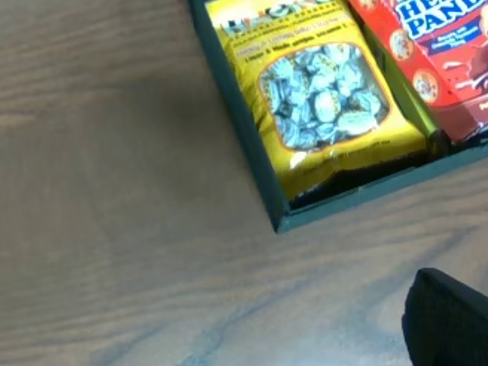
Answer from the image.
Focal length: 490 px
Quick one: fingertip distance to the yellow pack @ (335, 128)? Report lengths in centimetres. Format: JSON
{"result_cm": 26.4}
